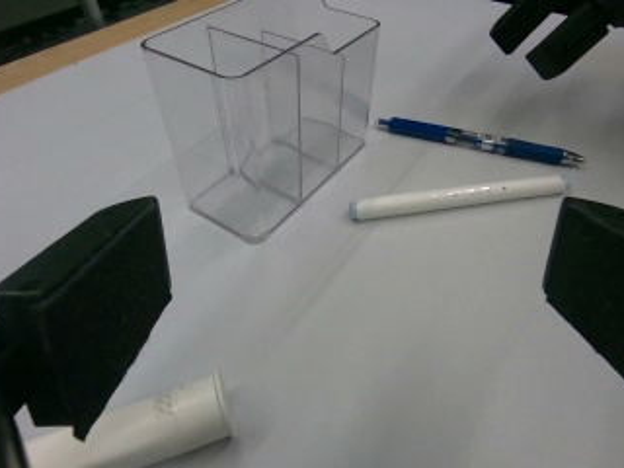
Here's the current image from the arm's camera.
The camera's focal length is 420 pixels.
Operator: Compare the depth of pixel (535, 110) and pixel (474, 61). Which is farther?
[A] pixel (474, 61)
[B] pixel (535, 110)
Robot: A
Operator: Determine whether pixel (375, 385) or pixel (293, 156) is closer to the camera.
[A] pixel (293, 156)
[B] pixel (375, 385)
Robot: B
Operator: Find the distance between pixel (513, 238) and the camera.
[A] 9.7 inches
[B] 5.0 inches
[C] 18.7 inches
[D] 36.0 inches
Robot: A
